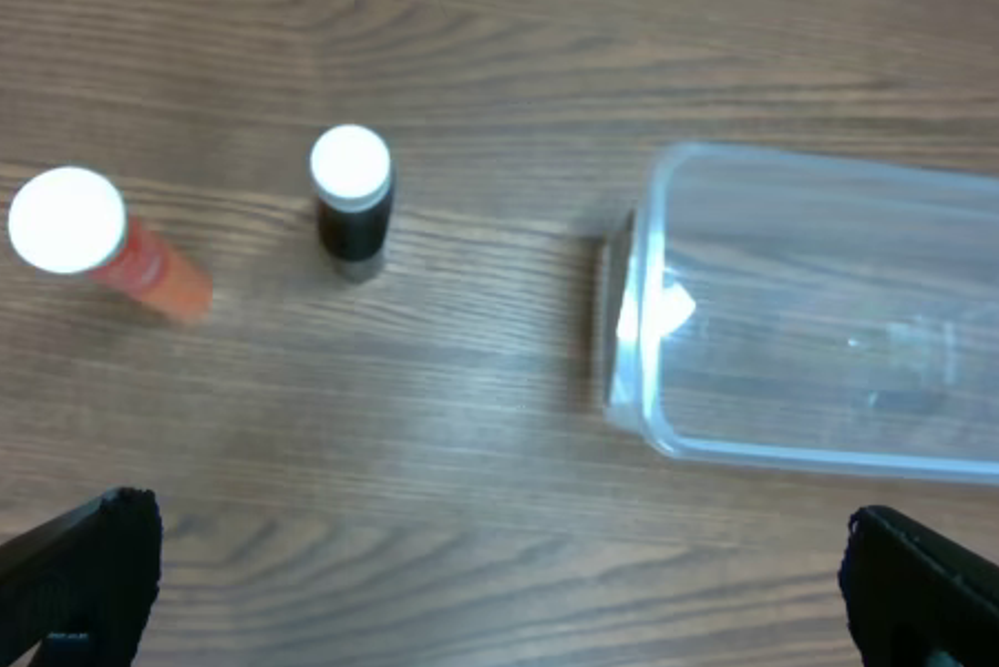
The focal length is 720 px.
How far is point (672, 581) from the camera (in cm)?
36.4
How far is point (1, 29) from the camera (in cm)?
36.7
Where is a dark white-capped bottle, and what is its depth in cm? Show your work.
Location: (351, 162)
Endpoints: (320, 203), (390, 203)
Span in the image = 390 - 320 = 70 px
True span ≈ 2.7 cm
Depth = focal length * true span / span in the image = 720 * 2.7 / 70 = 27.8 cm
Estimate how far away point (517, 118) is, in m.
0.399
